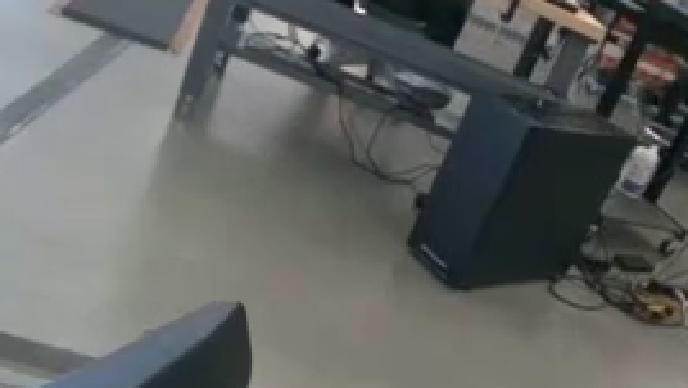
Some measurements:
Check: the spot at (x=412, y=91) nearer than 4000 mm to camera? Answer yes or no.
Yes.
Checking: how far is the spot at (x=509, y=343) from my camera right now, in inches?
About 93.9 in.
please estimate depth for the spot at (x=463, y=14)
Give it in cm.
About 285.9 cm.
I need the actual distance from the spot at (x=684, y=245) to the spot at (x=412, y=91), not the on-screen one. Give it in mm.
About 1316 mm.
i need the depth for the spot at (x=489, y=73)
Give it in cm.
About 253.9 cm.
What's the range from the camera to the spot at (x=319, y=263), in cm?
About 244.4 cm.
